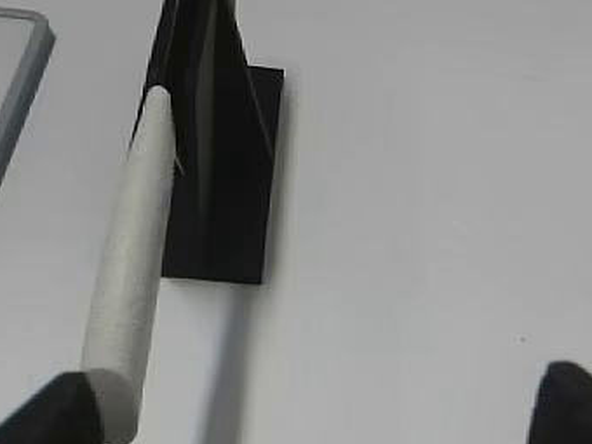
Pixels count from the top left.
Query: How far does the spot at [423, 154] lie from the point of view of this shot?
a. 100.4 cm
b. 22.4 cm
c. 47.4 cm
Result: c
Query: What distance separates the spot at [180, 434] from the camera?
a. 125.9 cm
b. 36.1 cm
c. 54.8 cm
d. 83.0 cm
Result: b
Query: Tell me the distance between the spot at [326, 40] and the spot at [423, 154].
a. 5.2 cm
b. 2.6 cm
c. 21.3 cm
d. 10.5 cm
Result: d
Query: In this picture, how far from the camera is the spot at [263, 275]?
a. 41.5 cm
b. 24.5 cm
Result: a
